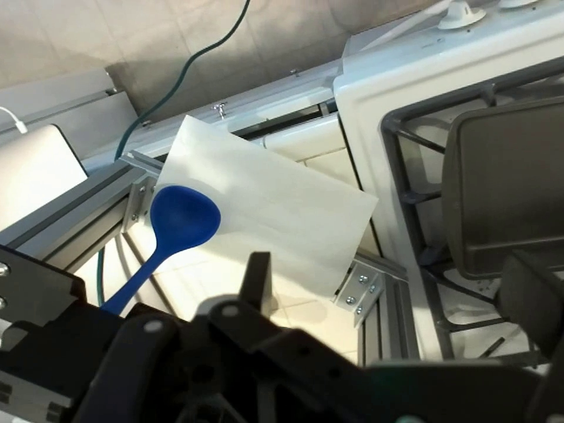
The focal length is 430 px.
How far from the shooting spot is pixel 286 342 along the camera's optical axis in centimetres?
9.4

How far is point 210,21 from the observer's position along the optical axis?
4.631 feet

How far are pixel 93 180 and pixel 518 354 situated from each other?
661 mm

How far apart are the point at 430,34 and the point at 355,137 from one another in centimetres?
17.5

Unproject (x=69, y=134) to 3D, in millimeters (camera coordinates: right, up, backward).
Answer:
(-586, 214, -1236)

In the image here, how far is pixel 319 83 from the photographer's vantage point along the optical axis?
0.635 metres

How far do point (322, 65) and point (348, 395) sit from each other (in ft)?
4.333

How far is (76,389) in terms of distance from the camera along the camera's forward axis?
31.6cm

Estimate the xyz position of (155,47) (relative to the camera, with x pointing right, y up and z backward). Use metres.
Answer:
(-0.422, 0.549, -1.479)

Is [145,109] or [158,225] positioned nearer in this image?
[158,225]

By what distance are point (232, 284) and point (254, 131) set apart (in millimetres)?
240

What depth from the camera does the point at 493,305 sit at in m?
0.641

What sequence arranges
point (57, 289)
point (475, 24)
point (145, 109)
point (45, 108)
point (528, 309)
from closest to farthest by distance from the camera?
point (528, 309) → point (57, 289) → point (475, 24) → point (45, 108) → point (145, 109)

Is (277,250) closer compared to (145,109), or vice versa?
(277,250)

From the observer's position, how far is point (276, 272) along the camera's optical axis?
0.591 metres

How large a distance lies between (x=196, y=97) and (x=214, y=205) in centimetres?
106.7

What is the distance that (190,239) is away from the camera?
546mm

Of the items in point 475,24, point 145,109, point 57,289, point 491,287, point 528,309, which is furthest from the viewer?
point 145,109

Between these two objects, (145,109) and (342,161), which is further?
(145,109)

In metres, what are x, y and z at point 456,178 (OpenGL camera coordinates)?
(0.200, 0.037, -0.483)

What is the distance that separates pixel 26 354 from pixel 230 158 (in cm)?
32.4

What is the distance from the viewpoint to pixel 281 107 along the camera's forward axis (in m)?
0.611

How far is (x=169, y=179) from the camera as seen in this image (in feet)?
1.863
